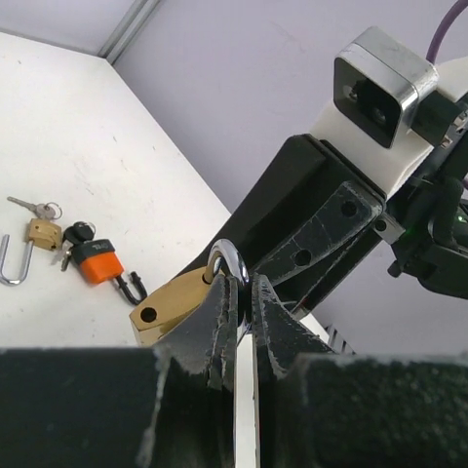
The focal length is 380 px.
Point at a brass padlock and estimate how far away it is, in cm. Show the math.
Position in the image: (45, 233)
Endpoints: (41, 248), (48, 220)
Apparent size = √((48 - 41)² + (248 - 220)²) = 29 px
Physical size ≈ 2.9 cm
Distance from the camera = focal length · physical size / apparent size = 380 · 2.9 / 29 = 38.0 cm
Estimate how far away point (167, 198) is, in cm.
60.4
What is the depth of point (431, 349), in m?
0.734
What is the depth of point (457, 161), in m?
0.252
